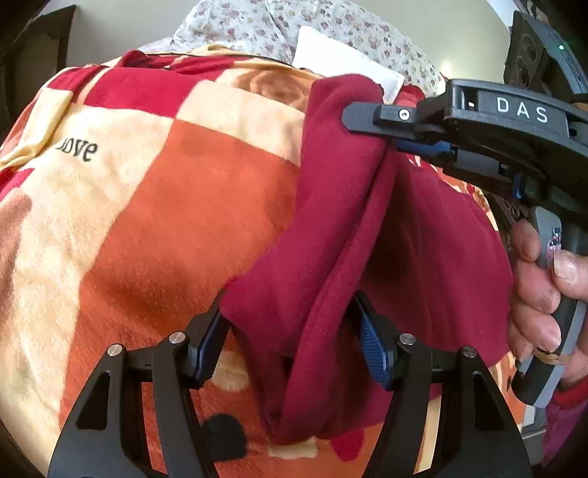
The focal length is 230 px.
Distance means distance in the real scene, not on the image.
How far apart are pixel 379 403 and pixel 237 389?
0.086m

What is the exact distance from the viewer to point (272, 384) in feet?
0.327

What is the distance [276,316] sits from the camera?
0.315 feet

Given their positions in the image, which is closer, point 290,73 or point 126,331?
point 126,331

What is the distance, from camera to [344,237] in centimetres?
9.6

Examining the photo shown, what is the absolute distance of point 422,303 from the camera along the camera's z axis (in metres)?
0.134

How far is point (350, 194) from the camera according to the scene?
98 millimetres

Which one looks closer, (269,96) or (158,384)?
(158,384)

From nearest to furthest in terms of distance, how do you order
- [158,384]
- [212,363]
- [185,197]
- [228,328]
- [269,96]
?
[158,384] → [212,363] → [228,328] → [185,197] → [269,96]

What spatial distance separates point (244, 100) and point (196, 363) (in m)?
0.210

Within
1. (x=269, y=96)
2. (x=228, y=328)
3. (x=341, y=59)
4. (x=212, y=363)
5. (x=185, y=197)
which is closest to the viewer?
(x=212, y=363)

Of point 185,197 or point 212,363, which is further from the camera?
point 185,197

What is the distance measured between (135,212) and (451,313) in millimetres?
240

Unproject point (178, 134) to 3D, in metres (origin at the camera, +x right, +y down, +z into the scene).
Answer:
(-0.095, -0.089, 0.159)

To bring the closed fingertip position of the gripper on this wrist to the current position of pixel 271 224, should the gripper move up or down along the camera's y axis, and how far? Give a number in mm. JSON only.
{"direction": "up", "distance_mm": 46}

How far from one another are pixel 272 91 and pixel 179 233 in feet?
0.771

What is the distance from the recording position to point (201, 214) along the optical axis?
5.68 inches

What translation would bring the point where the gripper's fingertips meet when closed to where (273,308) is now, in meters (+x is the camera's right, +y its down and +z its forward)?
(-0.007, -0.005, -0.033)

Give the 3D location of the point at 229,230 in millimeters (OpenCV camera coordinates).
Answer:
(-41, -7, 148)

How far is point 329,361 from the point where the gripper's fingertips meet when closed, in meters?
0.046

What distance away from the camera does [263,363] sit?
0.336 feet

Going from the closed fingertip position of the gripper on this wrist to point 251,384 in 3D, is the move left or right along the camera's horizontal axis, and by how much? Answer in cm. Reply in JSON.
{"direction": "left", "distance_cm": 2.1}

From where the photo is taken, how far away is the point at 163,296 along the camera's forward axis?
0.109 m

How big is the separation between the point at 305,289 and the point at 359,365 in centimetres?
6.1

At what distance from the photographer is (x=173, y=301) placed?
0.110 m

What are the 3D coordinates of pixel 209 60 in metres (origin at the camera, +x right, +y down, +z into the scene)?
(-0.127, -0.284, 0.255)

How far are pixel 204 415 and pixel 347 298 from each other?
95 millimetres
